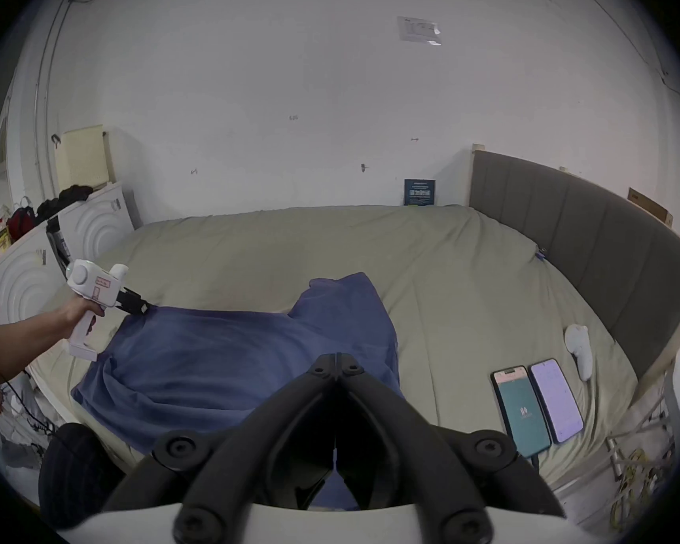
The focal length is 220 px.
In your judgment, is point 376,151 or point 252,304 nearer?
point 252,304

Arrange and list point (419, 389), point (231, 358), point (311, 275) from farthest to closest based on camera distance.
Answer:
point (311, 275) → point (231, 358) → point (419, 389)

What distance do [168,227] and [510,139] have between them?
2.04m

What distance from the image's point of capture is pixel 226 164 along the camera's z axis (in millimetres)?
1054

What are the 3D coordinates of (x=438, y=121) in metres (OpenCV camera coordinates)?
(0.517, -0.774, 0.921)

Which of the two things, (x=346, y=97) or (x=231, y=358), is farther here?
(x=346, y=97)

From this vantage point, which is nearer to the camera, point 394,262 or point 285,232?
point 394,262

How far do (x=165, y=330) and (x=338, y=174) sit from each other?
1.03 metres

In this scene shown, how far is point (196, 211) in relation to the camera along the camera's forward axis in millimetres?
1200

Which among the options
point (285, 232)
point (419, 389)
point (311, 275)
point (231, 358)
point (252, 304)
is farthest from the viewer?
point (285, 232)

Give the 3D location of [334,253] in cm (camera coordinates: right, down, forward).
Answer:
(-1.6, -5.6, 66.2)

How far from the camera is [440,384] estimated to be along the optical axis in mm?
309

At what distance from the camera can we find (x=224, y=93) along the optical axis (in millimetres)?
832

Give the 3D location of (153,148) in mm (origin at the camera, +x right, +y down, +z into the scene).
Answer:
(-1195, -773, 953)

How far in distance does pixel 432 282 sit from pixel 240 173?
111.8cm

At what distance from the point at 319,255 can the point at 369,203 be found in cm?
65.7

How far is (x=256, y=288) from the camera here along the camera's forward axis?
1.729 feet

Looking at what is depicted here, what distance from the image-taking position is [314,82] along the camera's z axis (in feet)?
2.74

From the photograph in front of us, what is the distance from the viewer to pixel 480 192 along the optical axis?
917 millimetres

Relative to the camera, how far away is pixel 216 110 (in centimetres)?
88.1

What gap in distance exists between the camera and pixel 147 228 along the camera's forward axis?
1.02m

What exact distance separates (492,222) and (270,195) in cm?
110.5

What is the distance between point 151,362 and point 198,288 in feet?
0.85
